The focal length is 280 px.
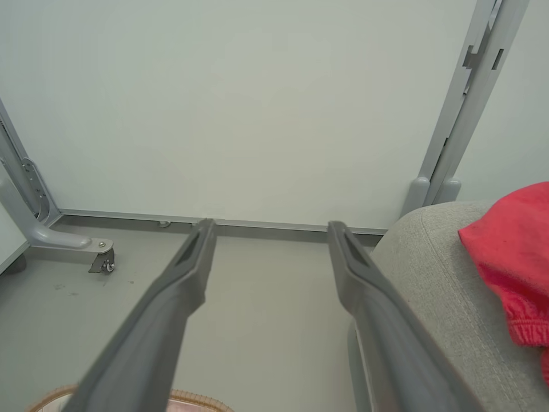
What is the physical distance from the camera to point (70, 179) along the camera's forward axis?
2.286 ft

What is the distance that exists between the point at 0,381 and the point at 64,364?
0.116 metres

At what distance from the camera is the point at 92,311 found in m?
0.596

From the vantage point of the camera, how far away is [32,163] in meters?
0.671

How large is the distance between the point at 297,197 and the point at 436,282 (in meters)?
0.417

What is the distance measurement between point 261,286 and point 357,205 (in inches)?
11.97

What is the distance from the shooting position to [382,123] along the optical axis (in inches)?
22.63

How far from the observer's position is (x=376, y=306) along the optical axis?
0.073 m

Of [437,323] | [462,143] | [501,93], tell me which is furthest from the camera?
[462,143]

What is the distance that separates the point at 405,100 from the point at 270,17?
29.5cm

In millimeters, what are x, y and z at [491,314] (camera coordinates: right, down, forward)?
(189, 95, 246)

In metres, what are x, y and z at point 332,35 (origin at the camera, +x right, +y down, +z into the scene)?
(0.102, -0.300, 0.490)

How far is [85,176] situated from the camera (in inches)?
27.08

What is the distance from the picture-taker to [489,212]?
28.8cm

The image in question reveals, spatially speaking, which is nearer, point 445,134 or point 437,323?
point 437,323

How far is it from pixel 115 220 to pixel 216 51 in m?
0.613

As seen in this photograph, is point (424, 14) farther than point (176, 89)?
No

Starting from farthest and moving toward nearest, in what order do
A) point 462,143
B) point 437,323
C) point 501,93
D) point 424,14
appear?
point 462,143
point 501,93
point 424,14
point 437,323

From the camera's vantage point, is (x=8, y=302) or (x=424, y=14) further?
(x=8, y=302)

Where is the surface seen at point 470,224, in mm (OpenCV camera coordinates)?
(209, 19, 304)

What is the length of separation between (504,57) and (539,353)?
1.690ft

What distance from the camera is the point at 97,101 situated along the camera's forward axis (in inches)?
22.69

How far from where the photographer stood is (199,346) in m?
0.545
